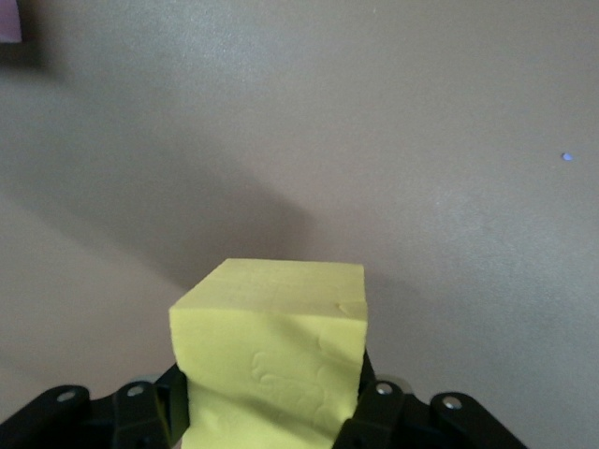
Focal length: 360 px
Point (401, 259) has a depth from the camera of 21.7 centimeters.
From where the picture was taken, point (420, 170) is about 20.5 centimeters away.
Point (191, 193) appears at a camera distance of 21.9 centimeters.
Point (444, 398) has a depth from the camera of 10.7 centimeters.
